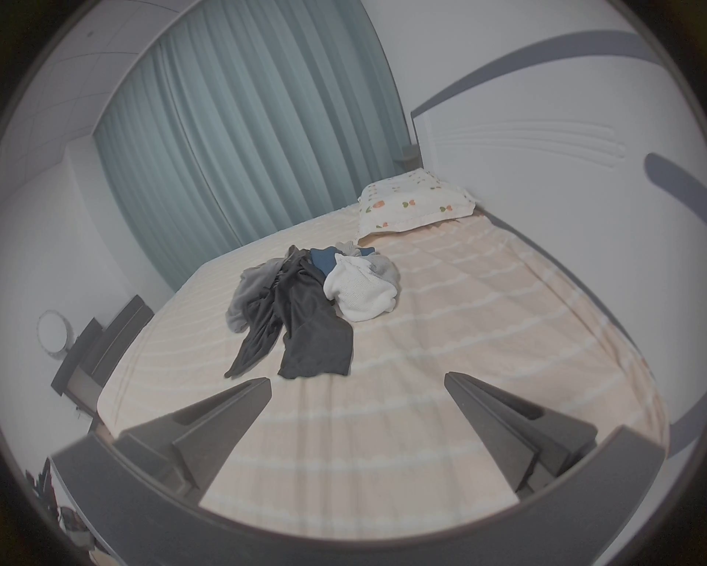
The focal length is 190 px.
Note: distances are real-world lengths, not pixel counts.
The straight-line distance between point (464, 334) and point (359, 178) is 145.5 centimeters.
The straight-line distance between point (292, 178) and point (335, 109) is 61.9 centimeters.
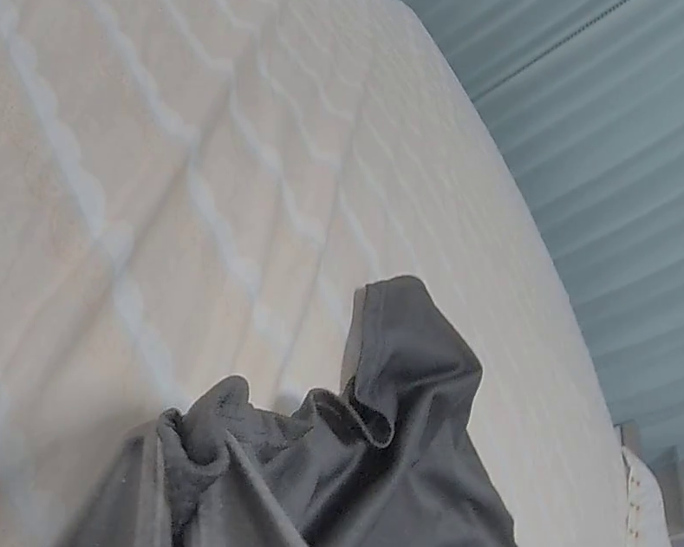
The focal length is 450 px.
The straight-line distance between point (68, 444) and point (436, 151) is 63.2 centimeters.
The straight-line distance between point (326, 401) and point (551, 488) is 53.6 centimeters.
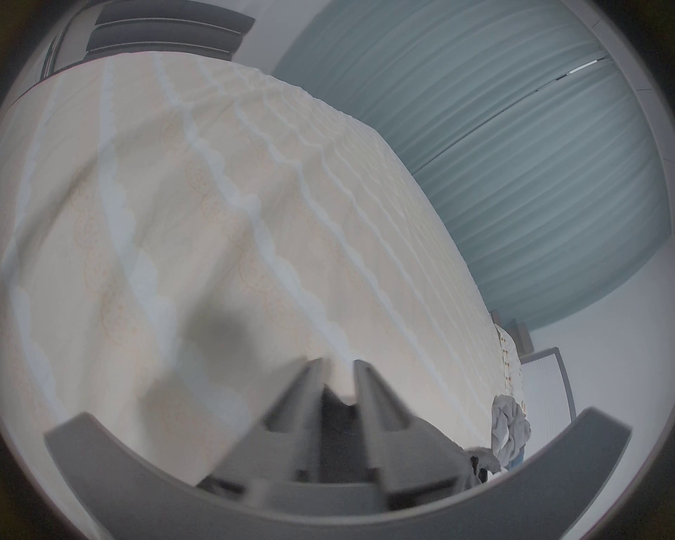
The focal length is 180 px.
The straight-line distance between point (291, 161) and point (325, 324) is 16.4 centimeters.
The straight-line distance between point (479, 299) and point (439, 270) is 67.3 centimeters.
